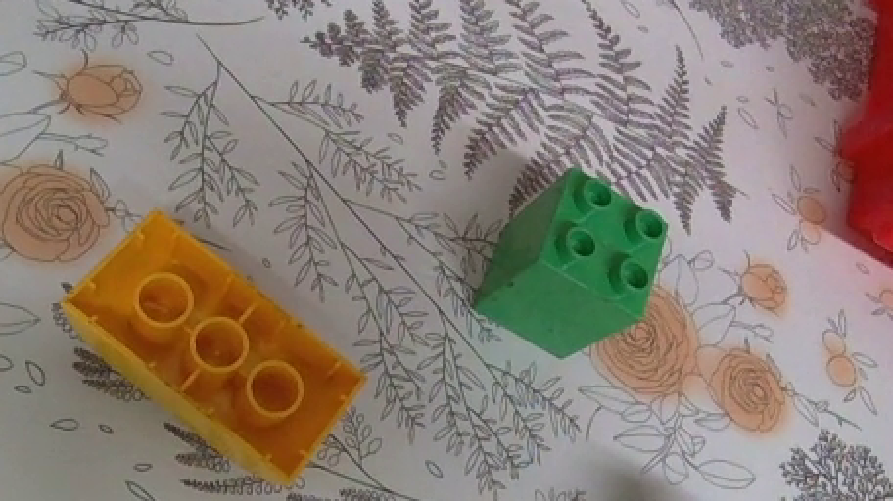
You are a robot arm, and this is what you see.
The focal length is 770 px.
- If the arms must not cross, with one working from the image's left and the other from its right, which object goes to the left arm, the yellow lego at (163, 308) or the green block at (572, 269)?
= the yellow lego
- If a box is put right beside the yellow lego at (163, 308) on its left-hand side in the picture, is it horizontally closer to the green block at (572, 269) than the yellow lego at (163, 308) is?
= no
